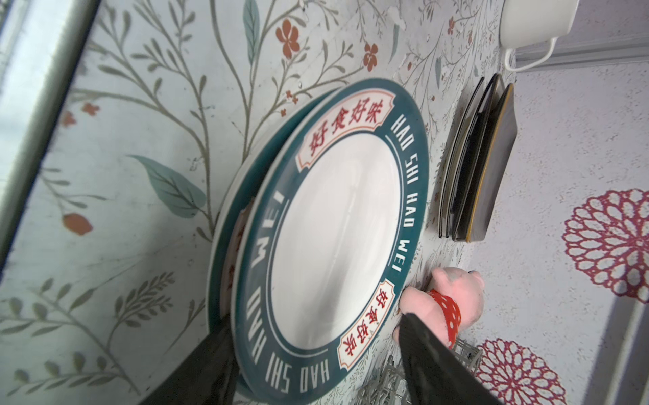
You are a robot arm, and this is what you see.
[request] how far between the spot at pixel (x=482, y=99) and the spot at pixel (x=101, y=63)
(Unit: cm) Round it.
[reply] 37
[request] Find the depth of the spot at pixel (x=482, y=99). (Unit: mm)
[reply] 299
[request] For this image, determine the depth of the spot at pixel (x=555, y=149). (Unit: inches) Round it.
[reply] 22
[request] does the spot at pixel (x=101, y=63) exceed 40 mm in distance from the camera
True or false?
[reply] True.
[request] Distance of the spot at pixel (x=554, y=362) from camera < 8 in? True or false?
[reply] False.
